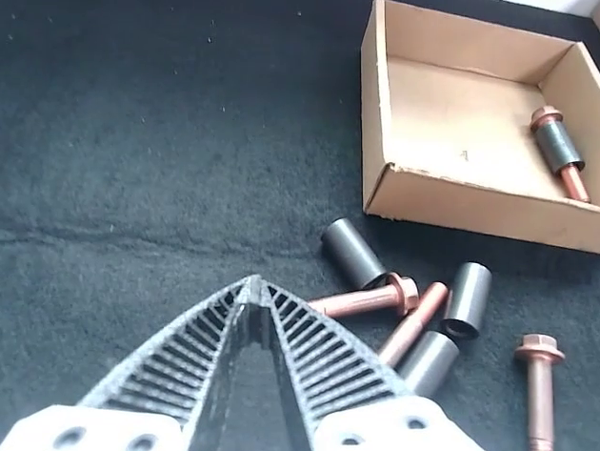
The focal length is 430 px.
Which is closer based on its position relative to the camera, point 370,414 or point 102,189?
point 370,414

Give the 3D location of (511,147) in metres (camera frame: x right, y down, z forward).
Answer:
(0.139, -0.051, 0.286)

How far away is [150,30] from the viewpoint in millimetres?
292

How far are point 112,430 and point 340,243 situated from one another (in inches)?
6.10

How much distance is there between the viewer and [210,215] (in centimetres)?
22.2

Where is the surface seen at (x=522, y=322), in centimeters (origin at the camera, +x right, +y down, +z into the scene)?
(11.4, 5.0, 22.5)

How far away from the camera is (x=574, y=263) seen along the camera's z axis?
0.253 meters

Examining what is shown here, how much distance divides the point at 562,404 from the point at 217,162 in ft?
0.689

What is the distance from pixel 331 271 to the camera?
21.9 centimetres

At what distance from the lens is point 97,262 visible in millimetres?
197

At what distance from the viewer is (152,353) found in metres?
0.092

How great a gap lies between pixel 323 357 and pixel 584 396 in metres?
0.182

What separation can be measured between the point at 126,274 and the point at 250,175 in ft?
0.276

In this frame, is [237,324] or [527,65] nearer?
[237,324]

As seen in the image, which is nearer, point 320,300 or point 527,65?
point 320,300

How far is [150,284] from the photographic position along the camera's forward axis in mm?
196

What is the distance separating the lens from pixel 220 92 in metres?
0.273

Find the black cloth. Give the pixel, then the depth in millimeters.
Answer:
(140, 141), 239 millimeters
